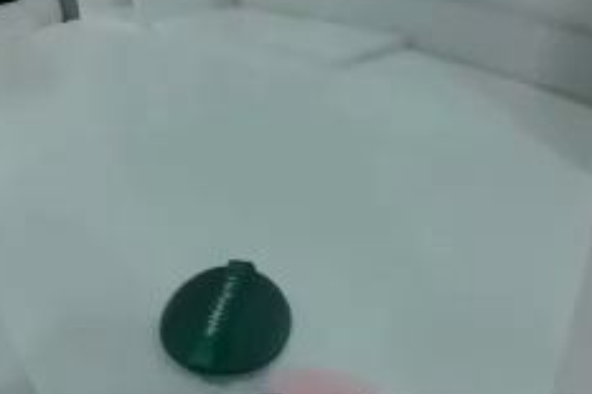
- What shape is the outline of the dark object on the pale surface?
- It's round, with a straight bar running across it.
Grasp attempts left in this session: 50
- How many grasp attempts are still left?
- 50 grasp attempts
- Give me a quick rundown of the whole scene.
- A mostly empty pale surface fills the view, with a dark green item that has a raised bar and light lettering near the bottom. A blurry pink shape pokes in at the bottom edge, and there are whitish structures along the top.
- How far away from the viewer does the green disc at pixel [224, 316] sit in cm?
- 15.0 centimetres.
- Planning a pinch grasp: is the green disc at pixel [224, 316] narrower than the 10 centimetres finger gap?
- Yes.
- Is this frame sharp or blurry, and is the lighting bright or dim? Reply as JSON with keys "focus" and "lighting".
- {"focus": "blurry", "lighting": "dim"}
